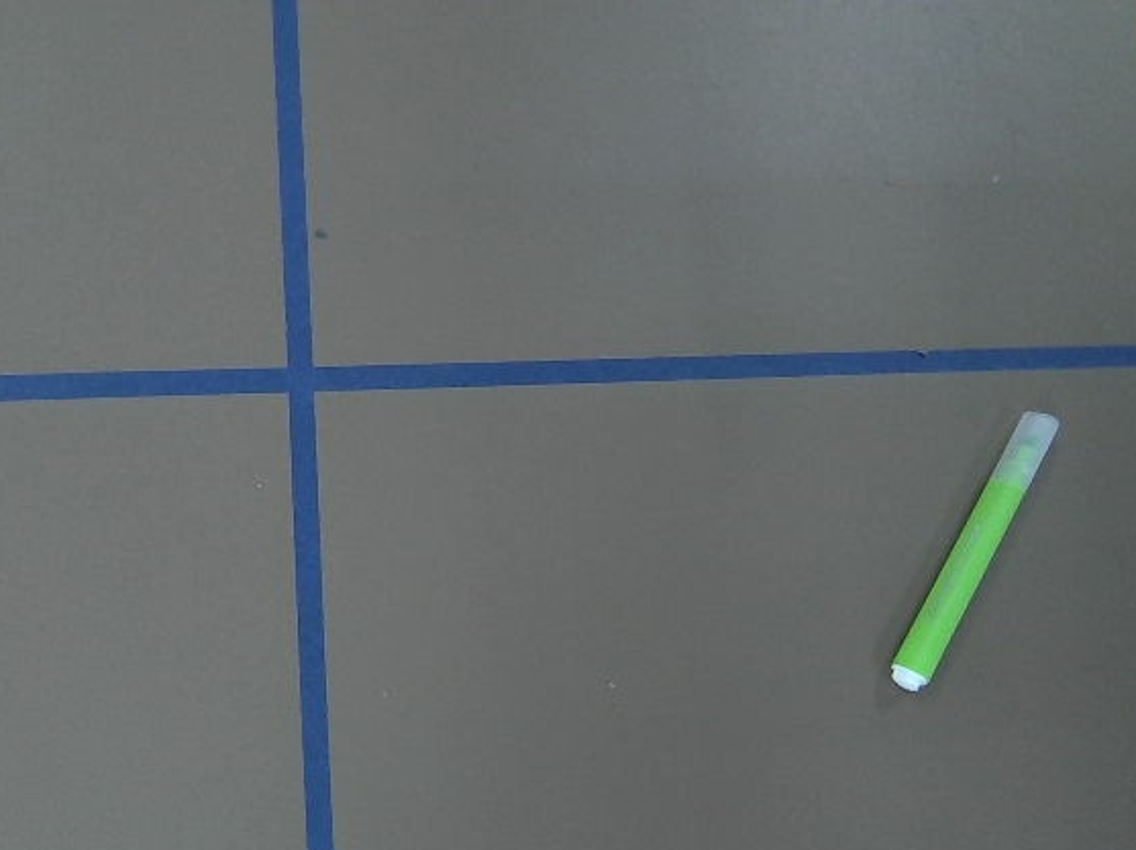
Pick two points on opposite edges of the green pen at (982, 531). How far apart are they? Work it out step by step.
Actual span ≈ 13.7 cm
Opposite edges: (903, 688), (1042, 413)
Span in pixels = √((1042 - 903)² + (688 - 413)²) = 308 px
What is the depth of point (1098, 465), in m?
0.425
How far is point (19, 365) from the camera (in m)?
0.365
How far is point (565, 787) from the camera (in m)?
0.382
